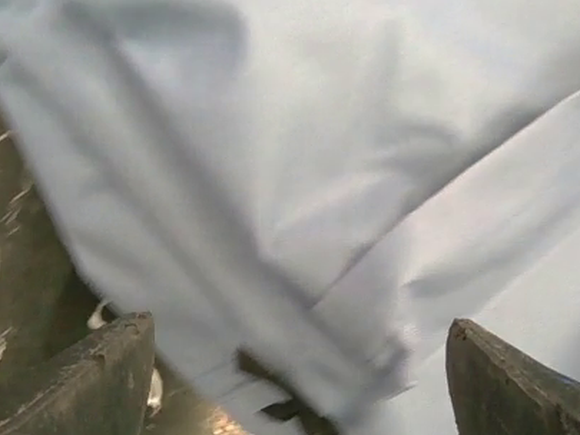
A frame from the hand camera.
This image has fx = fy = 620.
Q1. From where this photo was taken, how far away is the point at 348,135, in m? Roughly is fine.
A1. The point at 348,135 sits about 0.21 meters away.

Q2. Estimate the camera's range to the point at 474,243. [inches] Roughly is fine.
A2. Around 8 inches.

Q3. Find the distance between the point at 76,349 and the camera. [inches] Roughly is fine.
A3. Depth: 5 inches.

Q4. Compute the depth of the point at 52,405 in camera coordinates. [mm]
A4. Its depth is about 91 millimeters.

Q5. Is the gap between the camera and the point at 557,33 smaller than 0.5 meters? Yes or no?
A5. Yes

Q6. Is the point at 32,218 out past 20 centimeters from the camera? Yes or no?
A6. Yes

